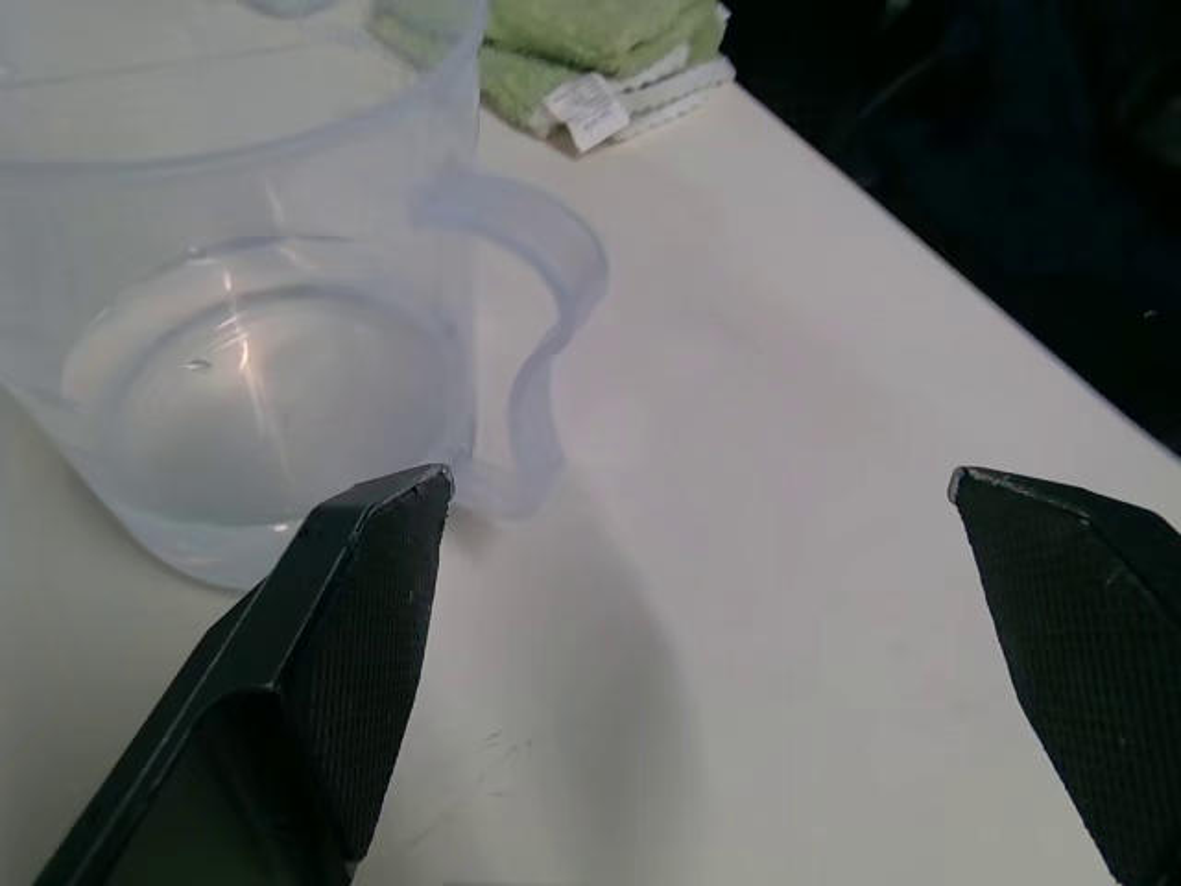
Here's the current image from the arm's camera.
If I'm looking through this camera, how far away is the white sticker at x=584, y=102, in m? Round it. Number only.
0.29

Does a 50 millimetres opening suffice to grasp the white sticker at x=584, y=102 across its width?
Yes.

